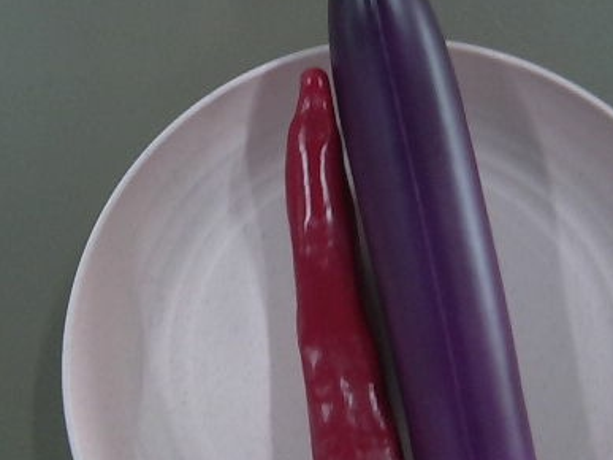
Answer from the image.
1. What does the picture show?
A long purple eggplant and a red chili pepper lie side by side on a pale round plate.
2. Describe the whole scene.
A pale, pinkish-white round plate sits on a plain grey-green surface. A glossy red pepper and a long, shiny purple eggplant lie next to each other on it, both running out of the bottom of the frame. The eggplant also extends past the top edge of the picture.
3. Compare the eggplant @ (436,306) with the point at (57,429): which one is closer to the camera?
the eggplant @ (436,306)
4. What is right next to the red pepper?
A purple eggplant.
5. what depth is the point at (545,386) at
0.254 metres
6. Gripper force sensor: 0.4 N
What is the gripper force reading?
The gripper force reading is 0.4 N.
